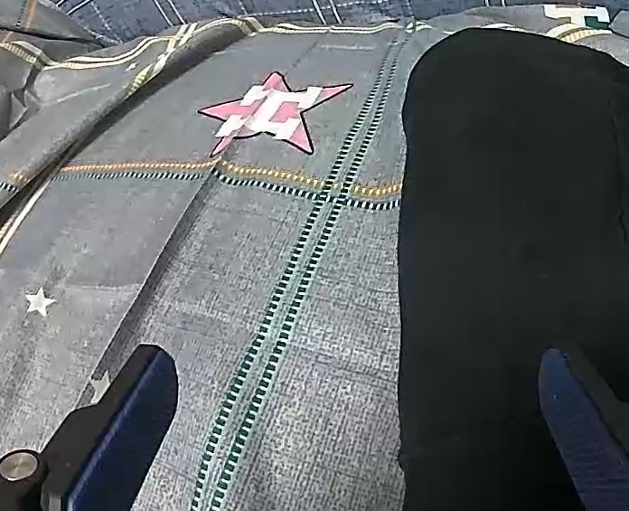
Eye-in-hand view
Query: Is the gap between the camera and the surface at (119, 254) smaller than 750 millimeters? True or false?
Result: true
Query: How far into the scene is the surface at (6, 436), counting from the camera? No need to be exact.
Result: around 243 millimeters
Query: Is the surface at (493, 74) more in the foreground than the surface at (40, 306)? True or false?
Result: true
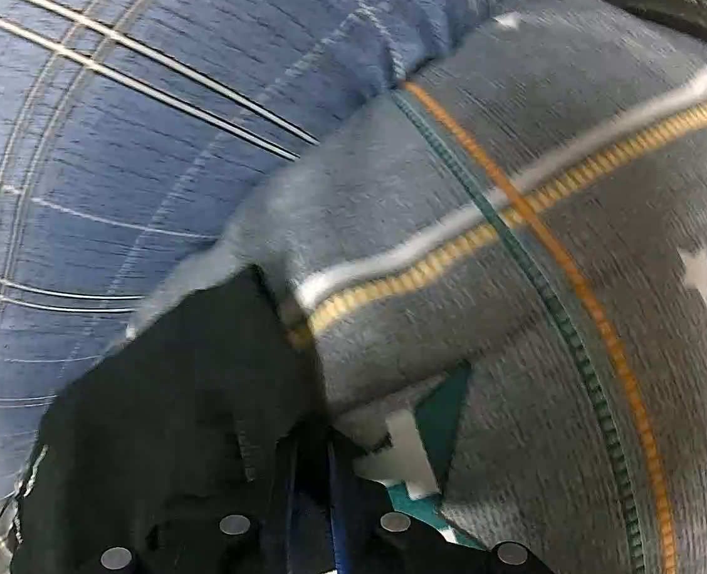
Query: Is the gap between the camera and the surface at (88, 197) smaller than 80 millimeters? True or false?
Result: false
Query: How far into the scene is the surface at (399, 521), counting from the camera? No need to be exact.
Result: around 73 millimeters
Query: Is the surface at (490, 89) more in the foreground than the surface at (503, 455)? True or false?
Result: false
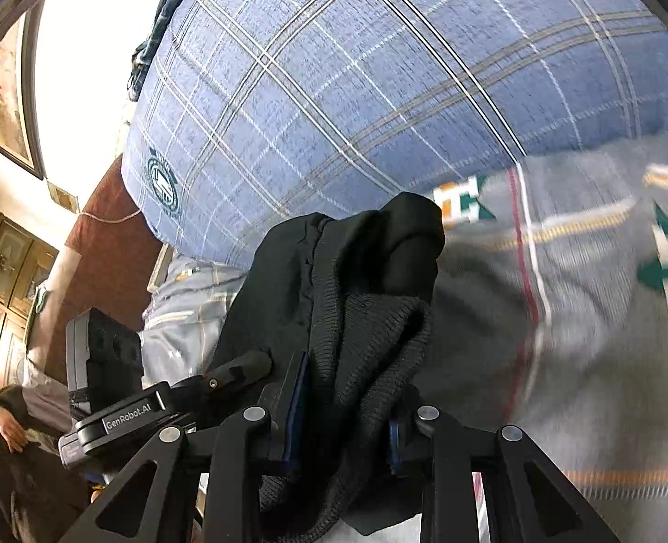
Query: Is the gap between the camera and the surface at (271, 185) smaller than 300 millimeters? True or false?
Result: false
Query: How far into the scene is the surface at (350, 442), counting from the camera? No need to be exact.
Result: around 89 millimeters
Query: Is the surface at (495, 290) more in the foreground than the surface at (414, 109)? True or false?
Result: true
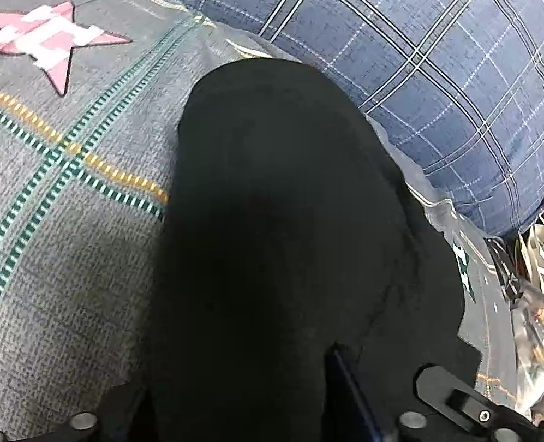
Query: Is the gap between the camera and the surface at (528, 282) smaller than 200 millimeters? True or false?
Result: false
Query: How far into the scene is the surface at (472, 333), counting from the camera? No need to be exact.
Result: around 313 millimeters
Query: Is the surface at (333, 64) more in the foreground than the surface at (149, 193)? True or false?
Result: false
